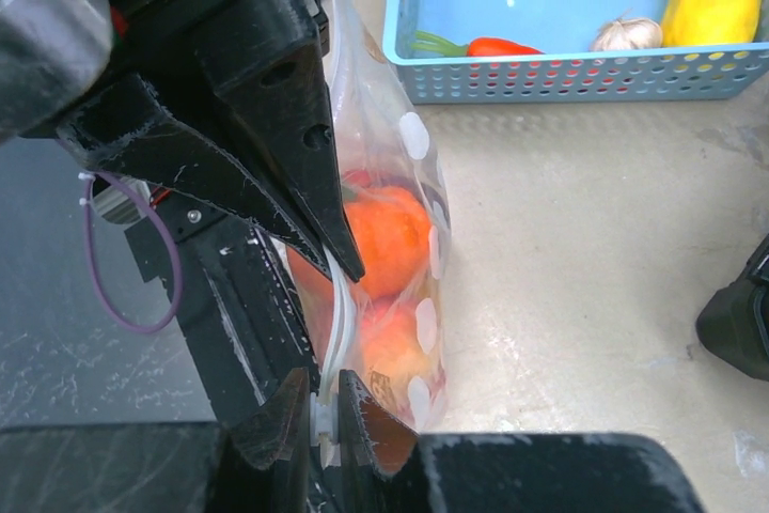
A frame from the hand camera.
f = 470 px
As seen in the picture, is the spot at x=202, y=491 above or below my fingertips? In the picture, the spot at x=202, y=491 is below the fingertips.
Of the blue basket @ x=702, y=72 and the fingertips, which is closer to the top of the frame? The blue basket @ x=702, y=72 is nearer the top of the frame than the fingertips.
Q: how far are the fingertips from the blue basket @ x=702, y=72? The distance separating the blue basket from the fingertips is 15 inches.
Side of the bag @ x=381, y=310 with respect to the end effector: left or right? Aligning the TCP with the bag requires a shift to the right.
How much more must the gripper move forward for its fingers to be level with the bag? Measured along the approach axis, the fingertips are short of the bag by 2 inches.
